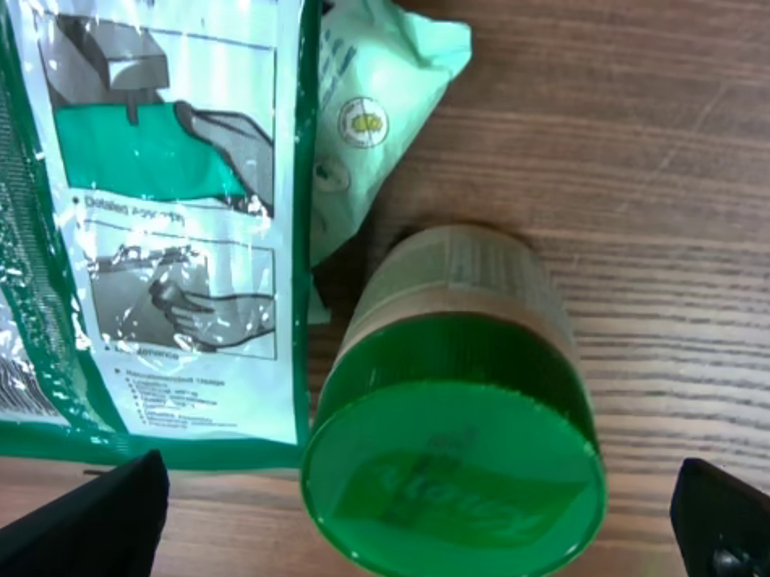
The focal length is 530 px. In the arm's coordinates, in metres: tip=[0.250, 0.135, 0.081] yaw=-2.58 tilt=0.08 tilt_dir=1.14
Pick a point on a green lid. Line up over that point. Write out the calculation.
Green lid: pixel (457, 462)
Going straight down, the gripper lands at: (422, 444)
Offset right in the image ≈ 0.007 m
Offset up in the image ≈ -0.004 m
Image right, in the arm's axes = (cos(yaw), sin(yaw)) = (cos(-2.58), sin(-2.58)) = (-0.846, -0.533)
Image up, in the arm's axes = (-sin(yaw), cos(yaw)) = (0.533, -0.846)
Move = offset right × image right + offset up × image up = 0.007 × (-0.846, -0.533) + (-0.004) × (0.533, -0.846) = (-0.008, 0.000) m
Goal = tip + move = (0.250, 0.135) + (-0.008, 0.000) = (0.242, 0.135) m
Distance to move = √((-0.008)² + 0.000²) = 0.008 m
Lined up before the move (within 0.02 m)? 0.008 < 0.02, so yes
